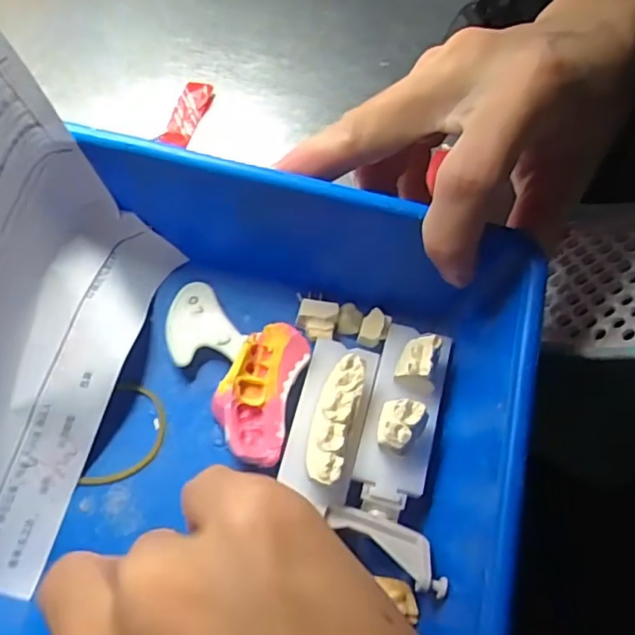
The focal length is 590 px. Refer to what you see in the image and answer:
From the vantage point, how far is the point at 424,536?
196 mm

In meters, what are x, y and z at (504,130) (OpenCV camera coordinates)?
(0.054, -0.054, 0.170)

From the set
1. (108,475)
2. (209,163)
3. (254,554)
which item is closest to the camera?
(254,554)

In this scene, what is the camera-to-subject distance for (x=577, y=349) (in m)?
0.208

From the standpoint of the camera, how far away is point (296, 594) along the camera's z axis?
108 millimetres

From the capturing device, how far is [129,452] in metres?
0.214

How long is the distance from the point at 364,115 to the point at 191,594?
14.4 centimetres

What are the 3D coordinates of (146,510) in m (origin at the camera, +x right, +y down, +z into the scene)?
(-0.061, 0.069, 0.209)

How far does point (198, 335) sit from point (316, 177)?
0.247ft

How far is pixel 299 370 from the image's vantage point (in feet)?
0.715

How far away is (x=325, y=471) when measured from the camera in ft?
0.630

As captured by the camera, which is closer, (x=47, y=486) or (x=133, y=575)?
(x=133, y=575)

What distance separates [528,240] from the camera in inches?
7.48

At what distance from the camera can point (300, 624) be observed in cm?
10.5

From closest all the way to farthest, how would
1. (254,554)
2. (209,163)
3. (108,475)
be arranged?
(254,554)
(209,163)
(108,475)

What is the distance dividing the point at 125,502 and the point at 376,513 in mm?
89

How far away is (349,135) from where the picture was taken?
188 millimetres

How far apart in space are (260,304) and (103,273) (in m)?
0.061

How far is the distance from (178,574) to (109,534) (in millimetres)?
110

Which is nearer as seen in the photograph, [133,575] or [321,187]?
[133,575]

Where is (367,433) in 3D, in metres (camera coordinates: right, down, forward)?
(0.018, 0.042, 0.213)
